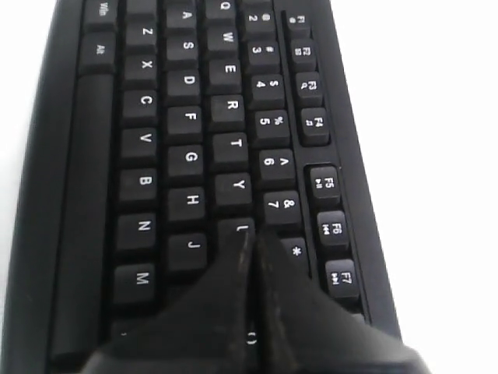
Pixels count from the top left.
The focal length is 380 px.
- real distance the keyboard located at column 192, row 124 to the key located at column 97, row 54 (inches): 2
